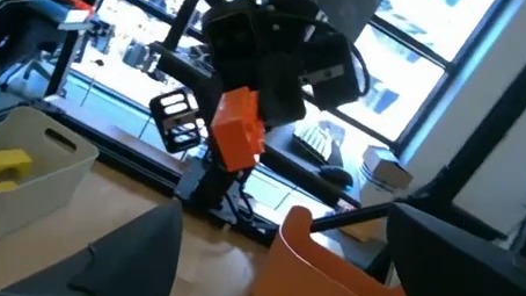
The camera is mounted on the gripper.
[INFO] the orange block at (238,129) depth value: 24 centimetres.
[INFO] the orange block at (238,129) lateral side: Left.
